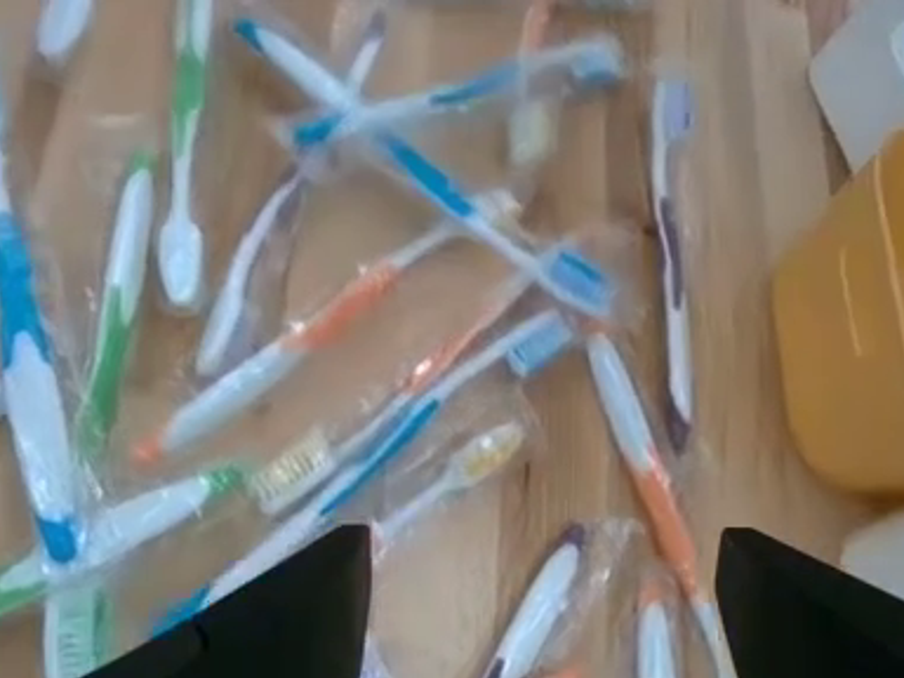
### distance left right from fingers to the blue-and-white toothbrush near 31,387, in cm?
14.0 centimeters left

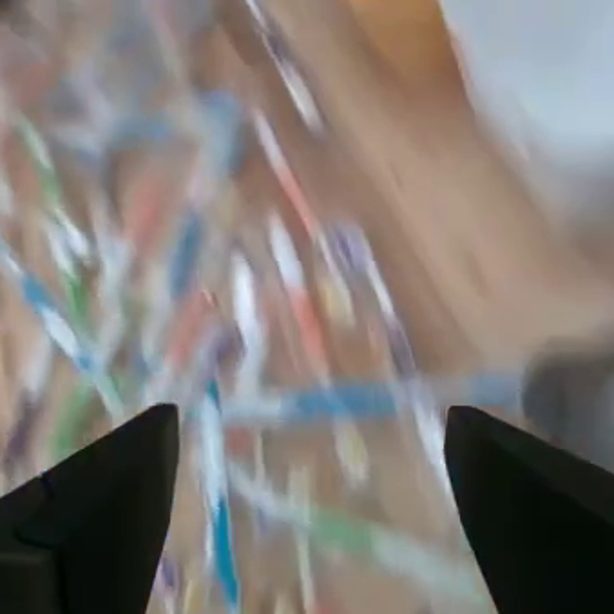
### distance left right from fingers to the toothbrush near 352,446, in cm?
4.1 centimeters right

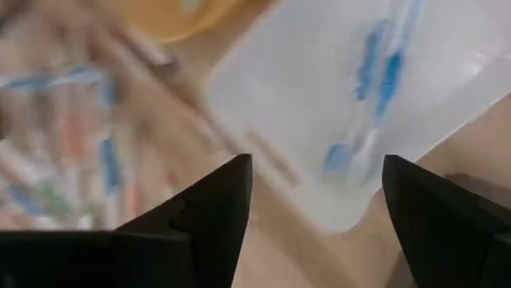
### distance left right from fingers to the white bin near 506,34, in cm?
15.0 centimeters right

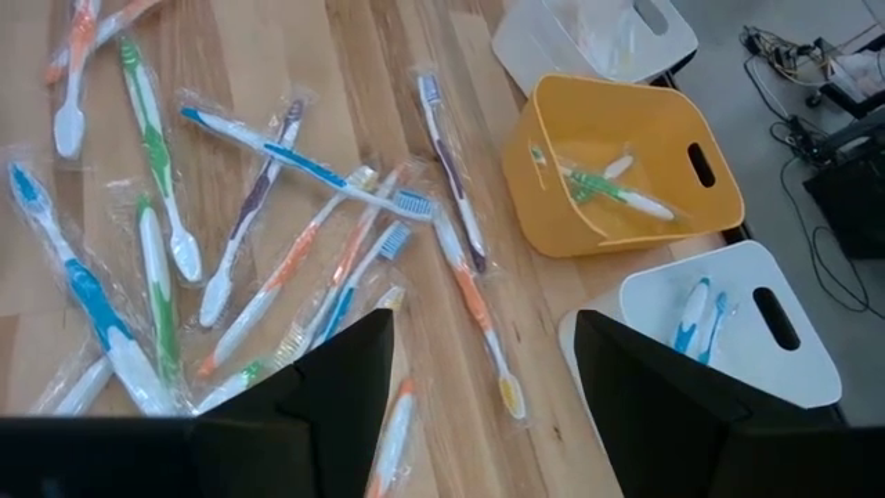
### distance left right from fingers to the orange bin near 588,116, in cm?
12.6 centimeters right

